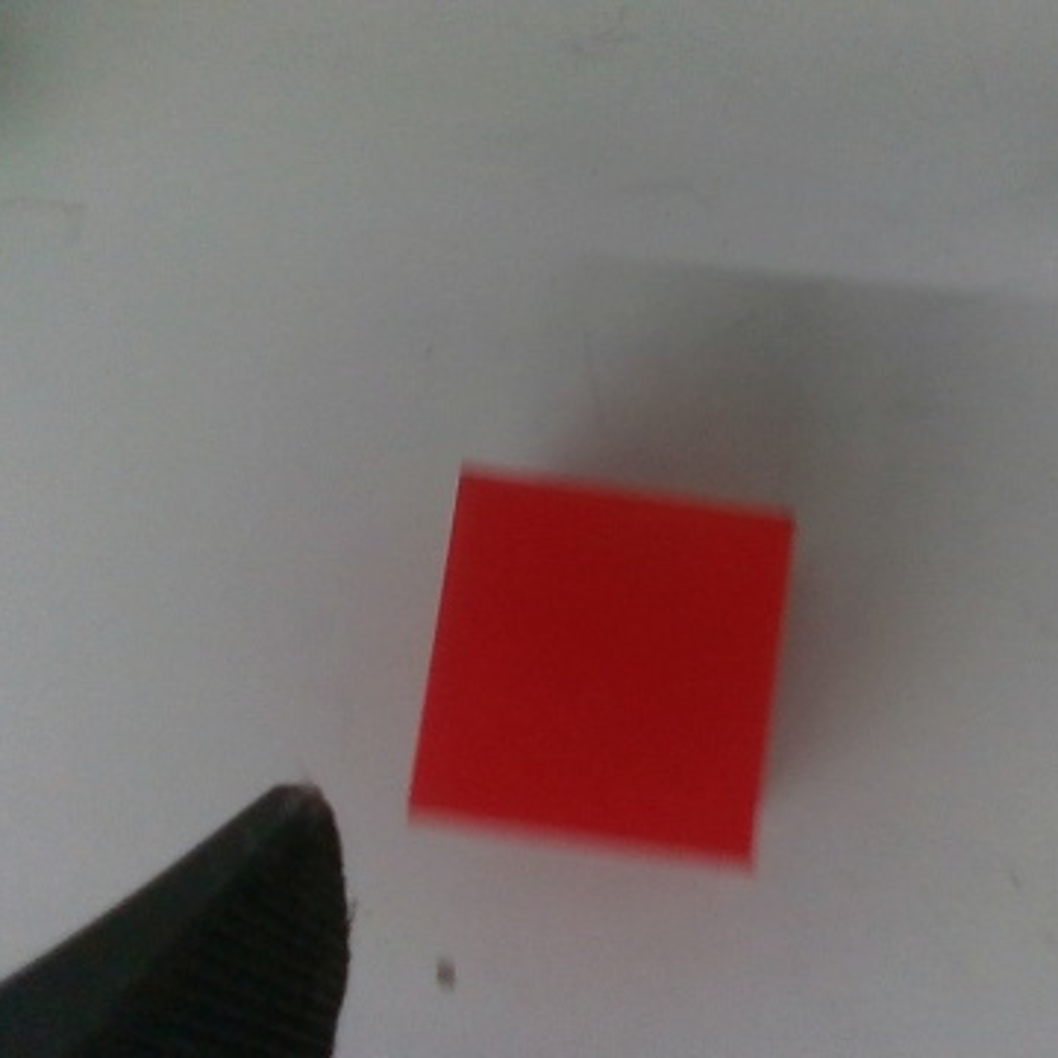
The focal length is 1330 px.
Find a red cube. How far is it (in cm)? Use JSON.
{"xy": [606, 662], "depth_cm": 18.9}
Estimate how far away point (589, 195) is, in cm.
25.2
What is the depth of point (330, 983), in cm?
11.6
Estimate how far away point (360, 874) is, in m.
0.242
